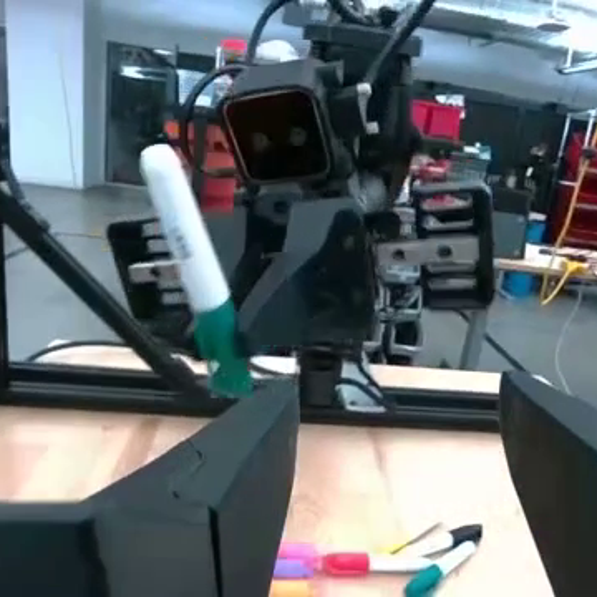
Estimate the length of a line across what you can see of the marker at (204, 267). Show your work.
Actual size ≈ 1.3 cm
Endpoints: (180, 276), (219, 263)
Size in pixels = √((219 − 180)² + (276 − 263)²) = 41 px
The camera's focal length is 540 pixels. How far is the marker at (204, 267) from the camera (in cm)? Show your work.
Depth = focal length × actual size / size in pixels = 540 × 1.3 / 41 = 17.1 cm
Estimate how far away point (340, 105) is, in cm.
24.3
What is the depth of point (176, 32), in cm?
478.4
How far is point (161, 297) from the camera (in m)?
0.277
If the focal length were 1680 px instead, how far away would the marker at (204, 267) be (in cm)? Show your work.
Depth = focal length × actual size / size in pixels = 1680 × 1.3 / 41 = 53.3 cm
